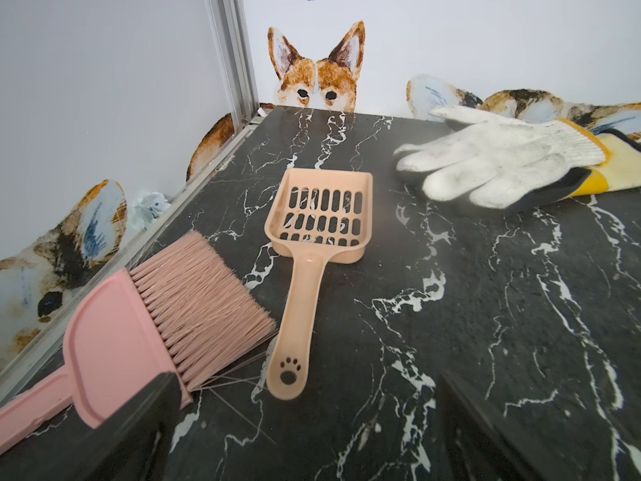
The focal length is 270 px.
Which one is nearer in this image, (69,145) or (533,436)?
(533,436)

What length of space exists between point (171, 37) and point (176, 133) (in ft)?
0.340

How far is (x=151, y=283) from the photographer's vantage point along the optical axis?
20.3 cm

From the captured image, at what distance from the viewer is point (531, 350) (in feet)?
0.576

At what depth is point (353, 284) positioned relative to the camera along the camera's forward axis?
0.210 m

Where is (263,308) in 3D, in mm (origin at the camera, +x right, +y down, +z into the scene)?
(-40, 45, 188)

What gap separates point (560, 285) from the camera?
20.6 centimetres

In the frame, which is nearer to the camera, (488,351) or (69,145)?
(488,351)

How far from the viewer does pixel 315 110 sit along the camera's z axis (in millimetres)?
415

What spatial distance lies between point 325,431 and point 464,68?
1.366 feet

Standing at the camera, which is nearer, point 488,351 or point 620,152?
point 488,351

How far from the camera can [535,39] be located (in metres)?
0.320

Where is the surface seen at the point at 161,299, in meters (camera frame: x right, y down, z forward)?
(-0.117, 0.040, 0.194)

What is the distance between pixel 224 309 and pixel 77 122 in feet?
0.721

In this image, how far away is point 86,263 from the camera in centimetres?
26.7

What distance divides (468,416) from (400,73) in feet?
1.337

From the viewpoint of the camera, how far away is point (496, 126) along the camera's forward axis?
11.68 inches
